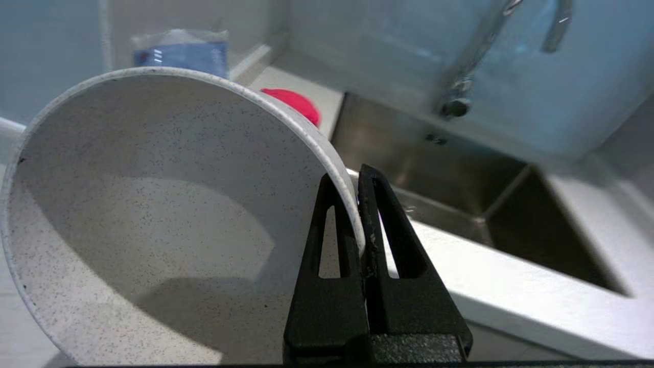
| distance camera to the surface at 174,51 | 322mm |
| nearer the camera, the surface at 76,76 or the surface at 438,261 | the surface at 76,76 |
| front-most of the surface at 276,84, the surface at 101,64 | the surface at 101,64 |
| measured distance the surface at 174,51 to the surface at 76,76 | 86mm |
